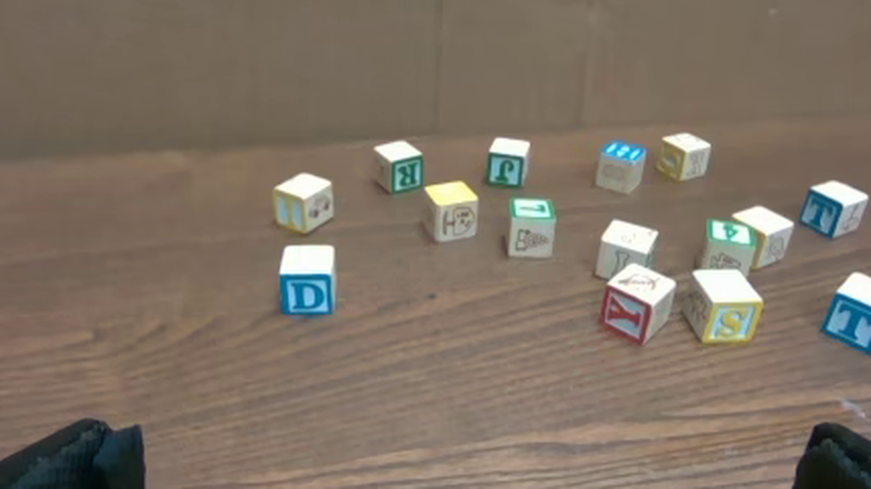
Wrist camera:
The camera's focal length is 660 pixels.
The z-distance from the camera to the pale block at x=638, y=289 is 37 cm.
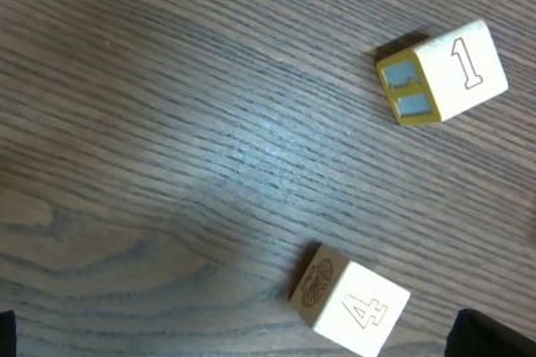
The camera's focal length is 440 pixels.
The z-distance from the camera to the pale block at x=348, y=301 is 16 cm.
